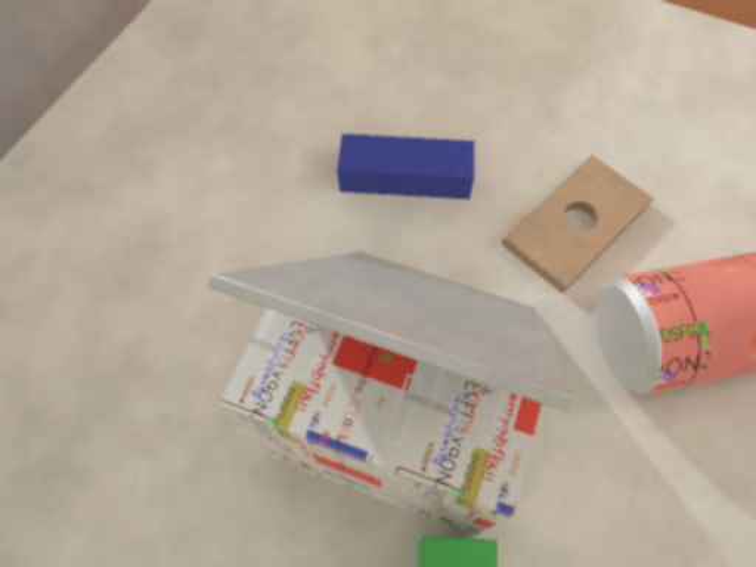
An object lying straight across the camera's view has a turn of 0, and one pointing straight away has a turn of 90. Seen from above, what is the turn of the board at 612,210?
~44 degrees.
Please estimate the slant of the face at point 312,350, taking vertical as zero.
~90 degrees.
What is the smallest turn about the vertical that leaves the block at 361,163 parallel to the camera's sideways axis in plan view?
~4 degrees.
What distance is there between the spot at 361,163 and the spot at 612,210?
~17 cm.
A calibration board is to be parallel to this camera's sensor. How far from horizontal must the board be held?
~26 degrees.
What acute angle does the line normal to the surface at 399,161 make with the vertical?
~0 degrees.
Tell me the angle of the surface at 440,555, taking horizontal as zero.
~0 degrees.
